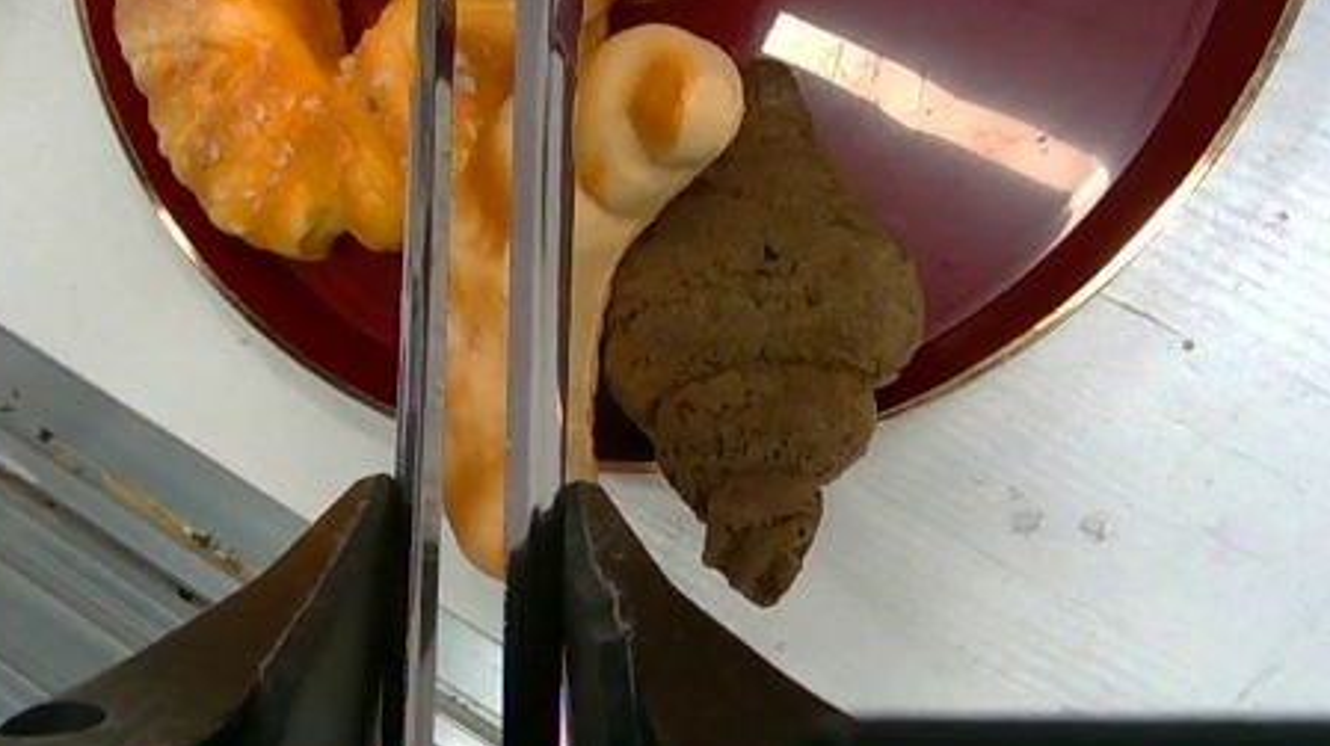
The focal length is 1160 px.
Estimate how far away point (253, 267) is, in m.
0.314
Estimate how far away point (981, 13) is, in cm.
27.1
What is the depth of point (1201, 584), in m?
0.272
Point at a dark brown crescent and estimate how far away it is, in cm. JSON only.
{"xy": [762, 347], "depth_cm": 23.6}
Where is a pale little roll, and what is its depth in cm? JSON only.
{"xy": [647, 108], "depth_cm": 22.0}
